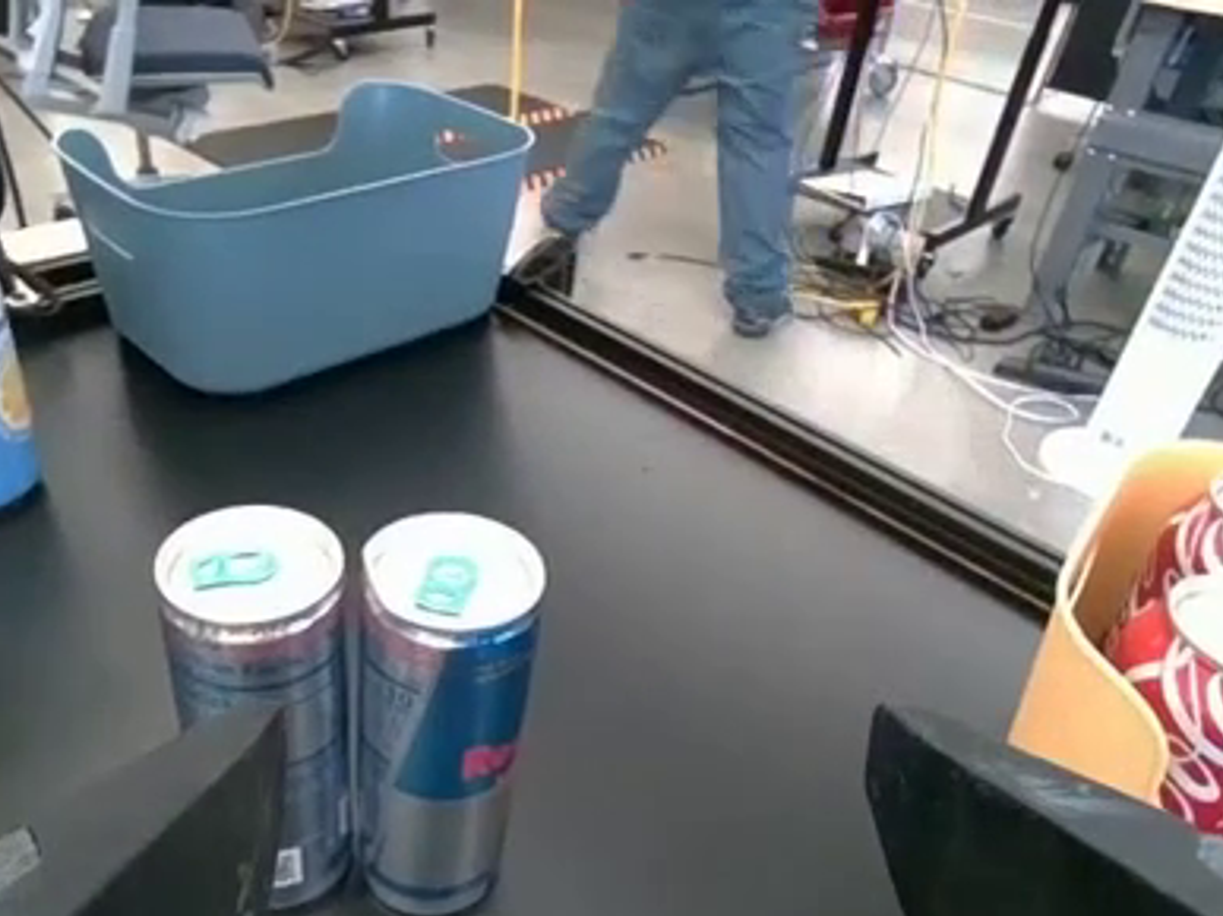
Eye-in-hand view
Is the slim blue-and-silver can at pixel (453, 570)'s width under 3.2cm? Nope
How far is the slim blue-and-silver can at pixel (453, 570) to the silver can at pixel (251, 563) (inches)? 2.2in
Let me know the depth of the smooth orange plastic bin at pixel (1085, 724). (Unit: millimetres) 316mm
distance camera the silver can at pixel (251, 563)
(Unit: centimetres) 29.1cm
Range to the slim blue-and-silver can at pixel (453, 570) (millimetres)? 294mm
